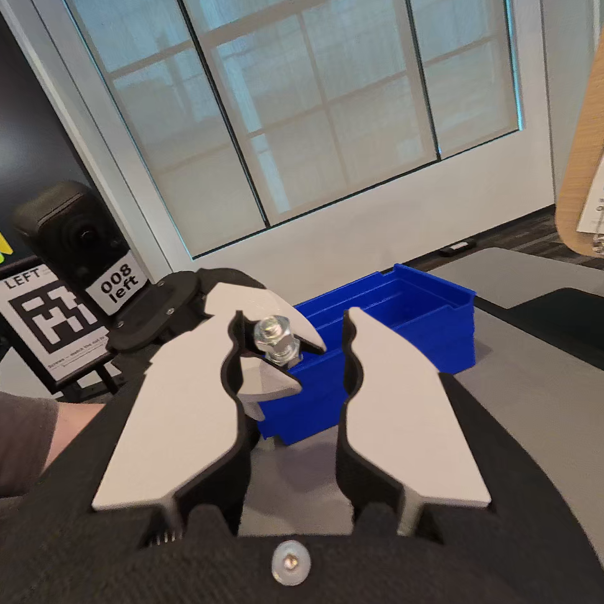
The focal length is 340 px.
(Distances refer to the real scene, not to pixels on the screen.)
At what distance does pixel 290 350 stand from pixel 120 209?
8.850 ft

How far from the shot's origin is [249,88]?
2.66m

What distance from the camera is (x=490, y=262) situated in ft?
2.31

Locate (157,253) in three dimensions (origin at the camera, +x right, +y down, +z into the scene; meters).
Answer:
(-1.153, -0.372, 2.707)

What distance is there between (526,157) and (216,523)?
3726 mm

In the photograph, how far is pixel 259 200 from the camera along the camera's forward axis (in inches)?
112.92

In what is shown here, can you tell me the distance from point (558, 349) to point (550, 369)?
0.04 meters

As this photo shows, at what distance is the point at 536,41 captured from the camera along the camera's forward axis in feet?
9.07

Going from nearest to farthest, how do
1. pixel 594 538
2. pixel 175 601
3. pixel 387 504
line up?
pixel 175 601, pixel 387 504, pixel 594 538

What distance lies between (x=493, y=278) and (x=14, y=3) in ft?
9.66

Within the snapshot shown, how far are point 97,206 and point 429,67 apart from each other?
3.31 meters

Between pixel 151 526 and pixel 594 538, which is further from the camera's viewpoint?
pixel 594 538

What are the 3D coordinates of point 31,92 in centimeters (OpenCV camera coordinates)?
(-92.3, -70.6, 119.8)

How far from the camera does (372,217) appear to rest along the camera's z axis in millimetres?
2964

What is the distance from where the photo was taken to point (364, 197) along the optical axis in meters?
2.91

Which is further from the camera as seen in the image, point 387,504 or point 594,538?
point 594,538

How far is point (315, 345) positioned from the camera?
0.17 m

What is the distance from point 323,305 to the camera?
58.2cm

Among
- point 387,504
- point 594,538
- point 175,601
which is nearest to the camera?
point 175,601

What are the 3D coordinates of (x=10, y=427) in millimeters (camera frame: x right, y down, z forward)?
(-323, 140, 358)

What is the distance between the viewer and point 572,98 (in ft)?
8.84
